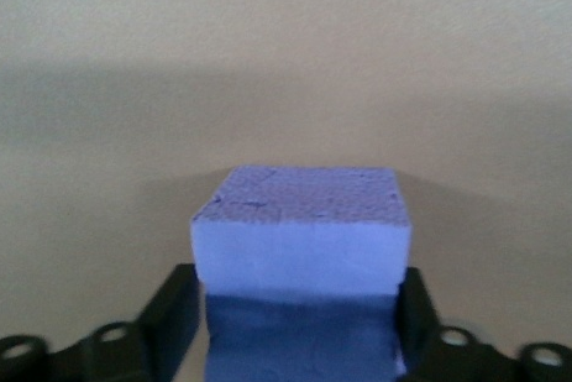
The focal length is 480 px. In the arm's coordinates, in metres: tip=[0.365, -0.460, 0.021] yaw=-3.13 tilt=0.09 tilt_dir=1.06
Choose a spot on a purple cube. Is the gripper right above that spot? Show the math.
Purple cube: pixel (299, 223)
Spot straight below the gripper: (297, 302)
Gap right in the image: about 0.004 m
Gap up in the image: about 0.039 m
Image right, in the arm's axes = (cos(yaw), sin(yaw)) = (cos(-3.13), sin(-3.13)) = (-1.000, -0.012)
Image up, in the arm's axes = (-sin(yaw), cos(yaw)) = (0.012, -1.000)
Move = gap right * image right + gap up * image up = 0.004 * (-1.000, -0.012) + 0.039 * (0.012, -1.000) = (-0.004, -0.039) m
Goal = tip + move = (0.365, -0.460) + (-0.004, -0.039) = (0.361, -0.499) m
Distance to move = sqrt((-0.004)^2 + (-0.039)^2) = 0.039 m
Lined up (within 0.02 m)? 0.039 >= 0.02, so no
